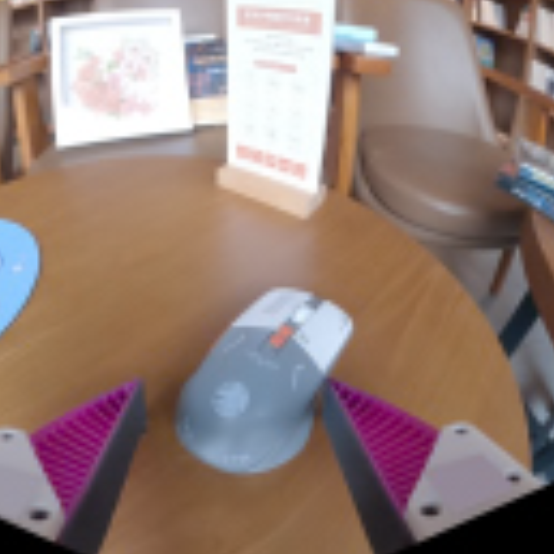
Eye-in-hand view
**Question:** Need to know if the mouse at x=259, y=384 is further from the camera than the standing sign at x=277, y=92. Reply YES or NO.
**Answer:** NO

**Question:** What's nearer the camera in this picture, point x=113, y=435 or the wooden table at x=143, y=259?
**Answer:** Of point x=113, y=435 and the wooden table at x=143, y=259, nearest the camera position is point x=113, y=435.

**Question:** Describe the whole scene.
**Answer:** A grey computer mouse with an orange-red scroll wheel area rests on a round wooden table, between two magenta-ridged gripper fingers. Behind it are a printed sign in a wooden stand and a white-framed floral picture, with part of a blue object at the left edge. A brown padded chair and shelves of books are visible in the background.

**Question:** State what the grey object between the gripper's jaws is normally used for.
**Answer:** Controlling a computer's cursor

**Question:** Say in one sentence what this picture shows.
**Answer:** A gripper is positioned around a grey computer mouse on a wooden table in a room with bookshelves.

